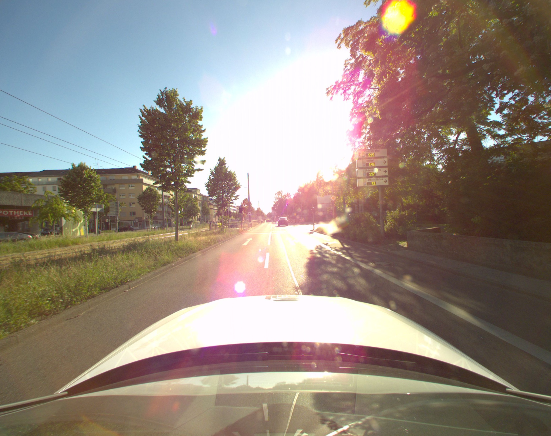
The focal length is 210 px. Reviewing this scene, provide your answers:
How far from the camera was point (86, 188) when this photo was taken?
61.2 feet

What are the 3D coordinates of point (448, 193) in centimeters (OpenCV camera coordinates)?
(637, -85, 777)

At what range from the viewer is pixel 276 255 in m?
8.66

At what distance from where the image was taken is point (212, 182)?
19150 mm

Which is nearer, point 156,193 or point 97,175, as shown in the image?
point 97,175

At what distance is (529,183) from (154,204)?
3411 cm

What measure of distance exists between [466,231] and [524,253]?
2.32 metres

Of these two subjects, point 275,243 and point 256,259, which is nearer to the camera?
point 256,259

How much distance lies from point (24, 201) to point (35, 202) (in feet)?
16.1

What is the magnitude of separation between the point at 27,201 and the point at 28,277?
39.8 m

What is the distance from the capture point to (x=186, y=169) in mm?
11216

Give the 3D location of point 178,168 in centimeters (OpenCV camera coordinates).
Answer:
(-484, -226, 988)

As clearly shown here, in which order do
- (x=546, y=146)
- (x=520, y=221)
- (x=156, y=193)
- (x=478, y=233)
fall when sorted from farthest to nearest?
(x=156, y=193) > (x=546, y=146) > (x=478, y=233) > (x=520, y=221)

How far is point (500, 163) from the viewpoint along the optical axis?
298 inches

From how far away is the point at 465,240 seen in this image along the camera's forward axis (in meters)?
6.10

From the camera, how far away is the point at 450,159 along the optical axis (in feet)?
42.3

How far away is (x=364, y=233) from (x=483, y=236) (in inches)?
216

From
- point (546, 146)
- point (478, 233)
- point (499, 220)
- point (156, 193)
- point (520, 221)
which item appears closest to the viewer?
point (520, 221)

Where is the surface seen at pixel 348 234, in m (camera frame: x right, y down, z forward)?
(4.84, 1.24, 14.53)

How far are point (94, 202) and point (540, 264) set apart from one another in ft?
92.3

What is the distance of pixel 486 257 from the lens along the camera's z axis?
18.1 feet

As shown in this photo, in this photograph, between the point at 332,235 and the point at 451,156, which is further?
the point at 332,235

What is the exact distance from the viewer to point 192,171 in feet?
33.5
